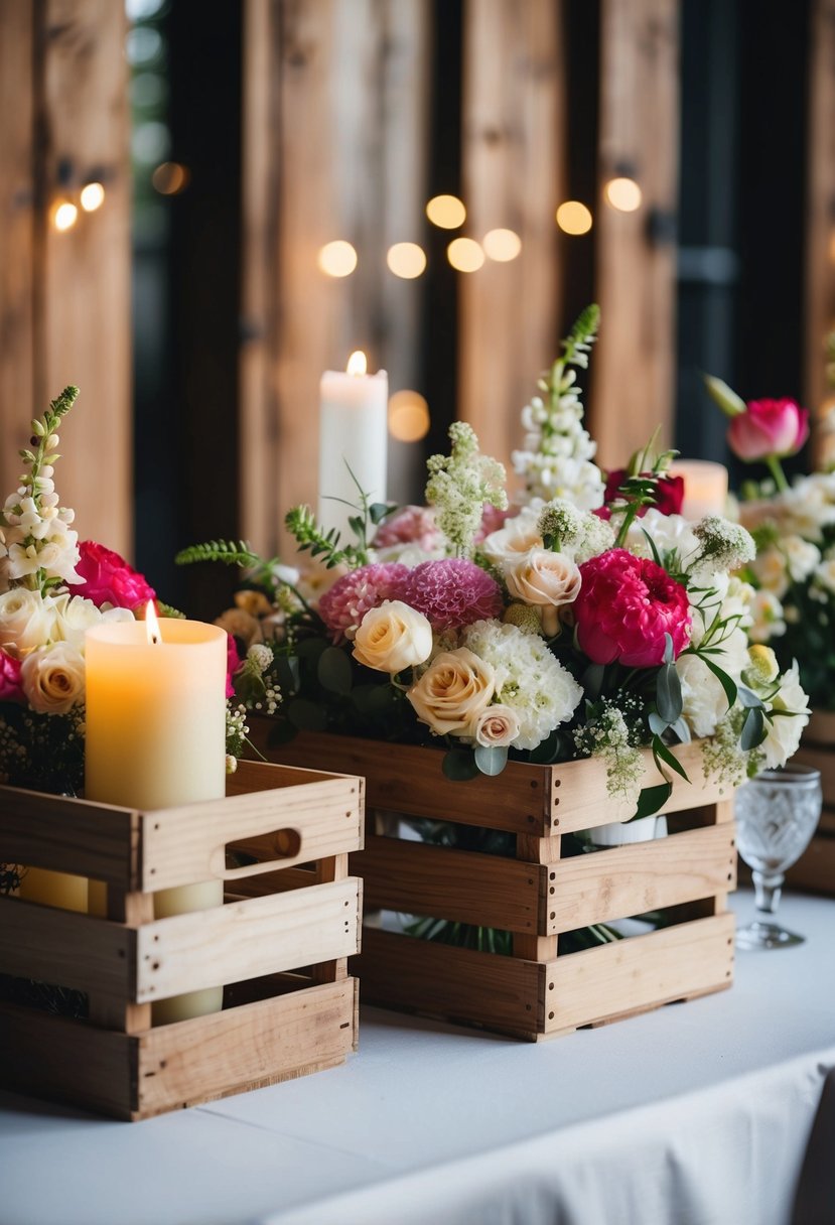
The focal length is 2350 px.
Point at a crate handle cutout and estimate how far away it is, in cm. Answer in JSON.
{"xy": [260, 852], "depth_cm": 136.5}
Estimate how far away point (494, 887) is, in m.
1.362
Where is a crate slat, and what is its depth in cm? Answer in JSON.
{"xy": [246, 939], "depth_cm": 124.9}
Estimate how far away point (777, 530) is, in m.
1.725
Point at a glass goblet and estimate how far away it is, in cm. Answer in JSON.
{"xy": [774, 842], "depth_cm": 155.6}
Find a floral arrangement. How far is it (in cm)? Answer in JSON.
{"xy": [521, 617], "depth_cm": 136.2}
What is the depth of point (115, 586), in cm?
133.6
